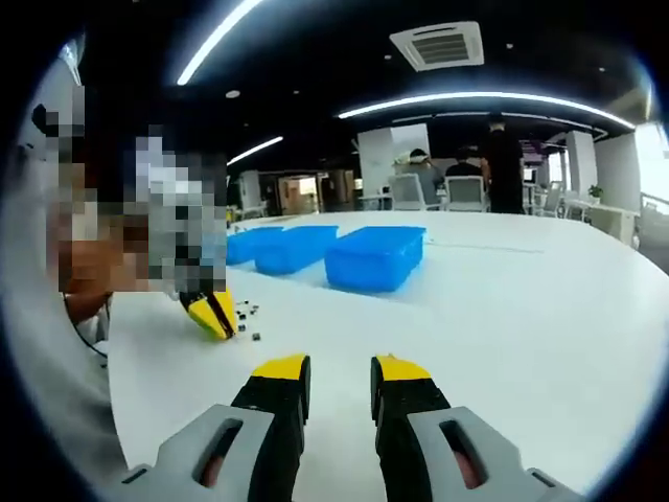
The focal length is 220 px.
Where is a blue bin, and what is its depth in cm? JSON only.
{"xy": [300, 246], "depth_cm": 39.2}
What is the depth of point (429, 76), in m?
2.238
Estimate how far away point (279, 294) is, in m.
0.300
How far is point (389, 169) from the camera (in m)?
4.737
